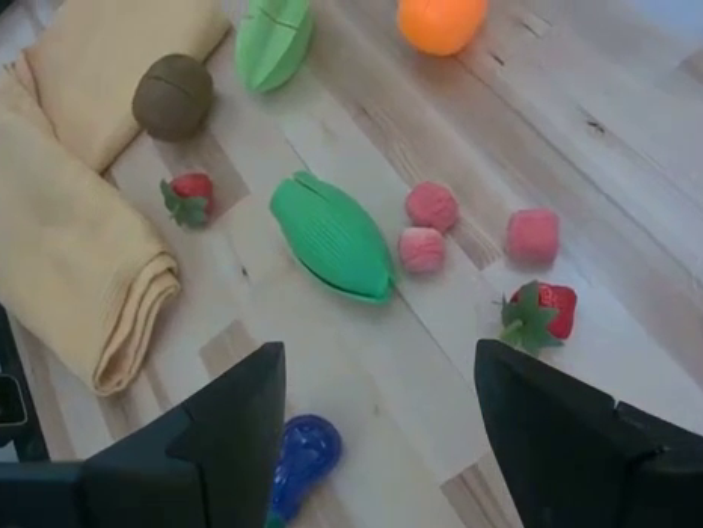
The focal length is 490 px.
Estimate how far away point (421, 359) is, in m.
0.278
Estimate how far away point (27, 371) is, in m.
0.380
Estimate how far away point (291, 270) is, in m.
0.322
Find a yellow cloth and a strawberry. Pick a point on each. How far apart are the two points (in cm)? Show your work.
Yellow cloth: at (77, 258), depth ≈ 37.0 cm
Strawberry: at (187, 190), depth ≈ 33.7 cm
Offset across the image ≈ 10.4 cm
Depth offset = 37.0 − 33.7 = 3.3 cm
Straight-line distance = √(offset across the image² + depth offset²) = √(10.4² + 3.3²) = 10.9 cm
